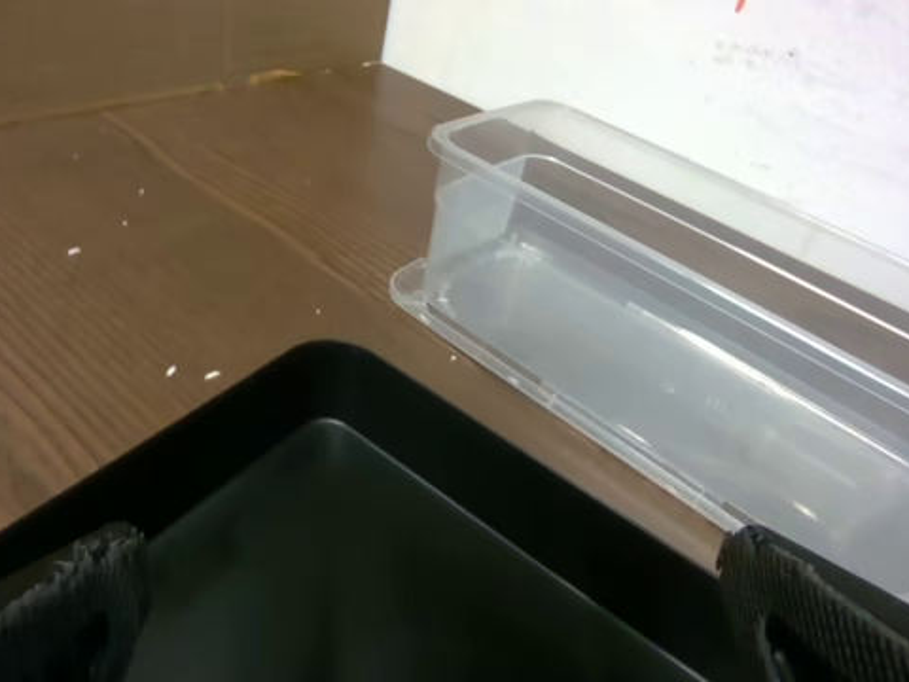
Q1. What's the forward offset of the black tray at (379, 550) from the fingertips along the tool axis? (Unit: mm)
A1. The black tray: 108 mm.

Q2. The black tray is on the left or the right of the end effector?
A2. Left, judging by the image.

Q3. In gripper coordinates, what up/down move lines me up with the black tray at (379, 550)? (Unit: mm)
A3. You'd move 106 mm down.

